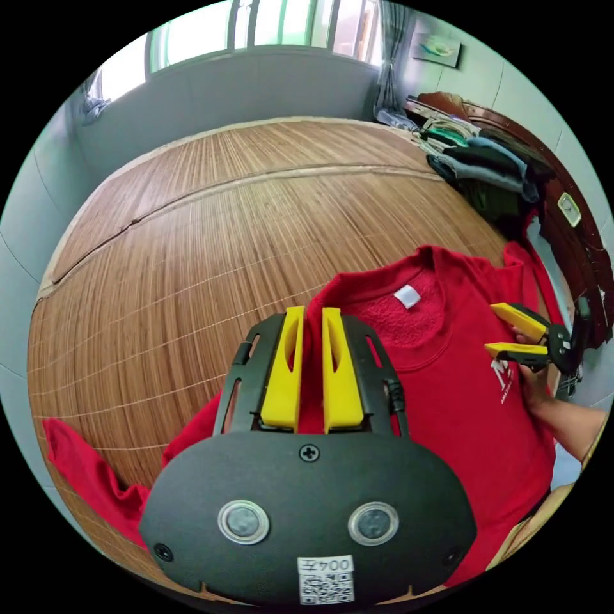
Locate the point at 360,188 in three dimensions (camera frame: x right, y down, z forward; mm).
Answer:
(110, -263, 321)

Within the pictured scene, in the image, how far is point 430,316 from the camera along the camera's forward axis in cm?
20.8

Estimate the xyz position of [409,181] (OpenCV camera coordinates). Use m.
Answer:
(0.284, -0.371, 0.379)

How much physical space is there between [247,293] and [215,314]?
0.152ft

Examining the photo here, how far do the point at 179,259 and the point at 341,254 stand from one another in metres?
0.237

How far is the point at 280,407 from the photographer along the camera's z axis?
0.213 ft

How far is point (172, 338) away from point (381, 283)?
10.57 inches

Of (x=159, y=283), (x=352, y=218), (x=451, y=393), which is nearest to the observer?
(x=451, y=393)

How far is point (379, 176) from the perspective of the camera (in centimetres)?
36.0

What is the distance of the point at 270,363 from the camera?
3.21 inches

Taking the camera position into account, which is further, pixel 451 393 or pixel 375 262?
pixel 375 262

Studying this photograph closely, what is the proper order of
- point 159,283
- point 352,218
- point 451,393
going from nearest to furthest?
1. point 451,393
2. point 159,283
3. point 352,218

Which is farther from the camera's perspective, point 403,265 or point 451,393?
point 403,265

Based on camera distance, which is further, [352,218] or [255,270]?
[352,218]

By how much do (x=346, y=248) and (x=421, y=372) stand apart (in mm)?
192

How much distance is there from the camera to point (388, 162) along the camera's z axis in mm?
420

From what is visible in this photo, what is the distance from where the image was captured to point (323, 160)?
36.6 centimetres

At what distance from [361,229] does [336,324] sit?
0.734 feet

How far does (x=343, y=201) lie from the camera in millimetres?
293

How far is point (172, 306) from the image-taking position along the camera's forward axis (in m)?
0.192

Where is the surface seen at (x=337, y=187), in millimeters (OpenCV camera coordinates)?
(59, -254, 312)

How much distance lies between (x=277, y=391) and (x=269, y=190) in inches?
13.63

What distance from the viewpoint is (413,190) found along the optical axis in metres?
0.357
